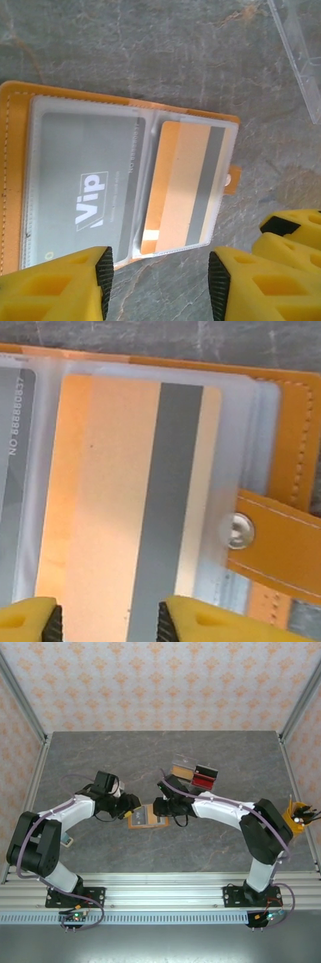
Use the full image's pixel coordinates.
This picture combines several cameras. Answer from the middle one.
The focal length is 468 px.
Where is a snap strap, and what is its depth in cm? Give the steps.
Position in the image: (283, 545)
Endpoints: (272, 588), (301, 510)
Apparent size = √((301 - 272)² + (588 - 510)²) = 83 px
Real size ≈ 2.2 cm
Distance = focal length × real size / apparent size = 468 × 2.2 / 83 = 12.4 cm
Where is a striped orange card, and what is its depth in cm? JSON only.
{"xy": [128, 518], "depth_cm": 14.0}
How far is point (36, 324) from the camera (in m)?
0.168
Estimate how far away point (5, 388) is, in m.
0.162
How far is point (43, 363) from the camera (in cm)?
15.7
